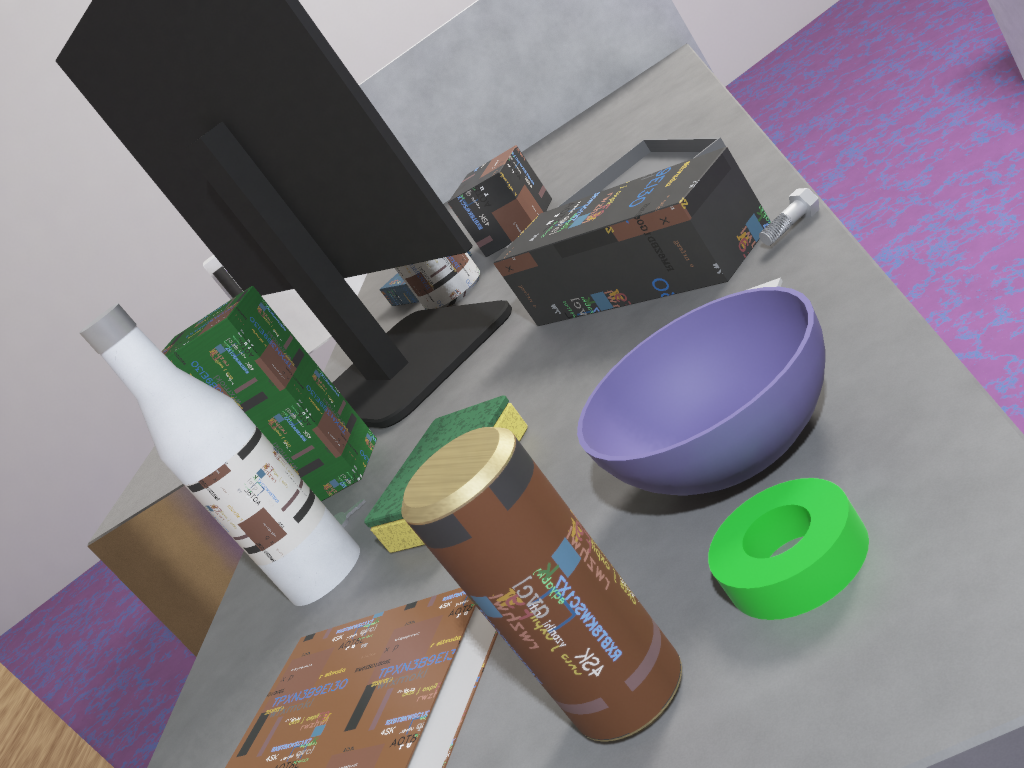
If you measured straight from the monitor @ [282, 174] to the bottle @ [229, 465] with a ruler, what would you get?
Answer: Around 32.0 centimetres.
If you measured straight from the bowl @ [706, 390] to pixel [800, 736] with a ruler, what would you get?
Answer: Around 25.0 centimetres.
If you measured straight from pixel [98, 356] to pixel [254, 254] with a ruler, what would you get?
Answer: Around 325.5 centimetres.
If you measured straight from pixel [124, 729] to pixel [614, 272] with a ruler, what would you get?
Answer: Around 248.2 centimetres.
